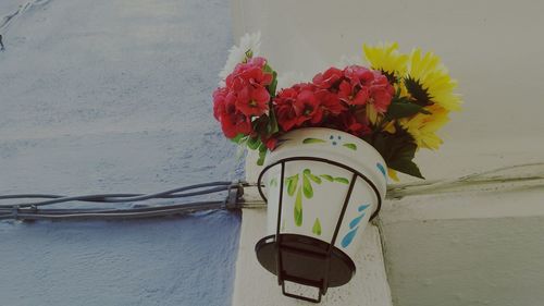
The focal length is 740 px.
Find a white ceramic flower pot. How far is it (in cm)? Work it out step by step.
Location: (321, 199)
Opposite edges: (306, 278), (334, 130)
Size in the image = sqrt((334 - 306)^2 + (278 - 130)^2) = 151 px
True size ≈ 17.7 cm
Distance = focal length * true size / size in the image = 740 * 17.7 / 151 = 86.7 cm
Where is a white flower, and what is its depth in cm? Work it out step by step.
Location: (240, 53)
Opposite edges: (219, 85), (260, 33)
Size in the image = sqrt((260 - 219)^2 + (85 - 33)^2) = 66 px
True size ≈ 8.4 cm
Distance = focal length * true size / size in the image = 740 * 8.4 / 66 = 94.2 cm
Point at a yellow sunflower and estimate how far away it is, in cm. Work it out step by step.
Location: (431, 82)
Opposite edges: (410, 54), (453, 109)
Size in the image = sqrt((453 - 410)^2 + (109 - 54)^2) = 70 px
True size ≈ 8.4 cm
Distance = focal length * true size / size in the image = 740 * 8.4 / 70 = 88.8 cm
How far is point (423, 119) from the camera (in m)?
0.93
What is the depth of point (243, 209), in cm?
112.5
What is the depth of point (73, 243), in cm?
111.5
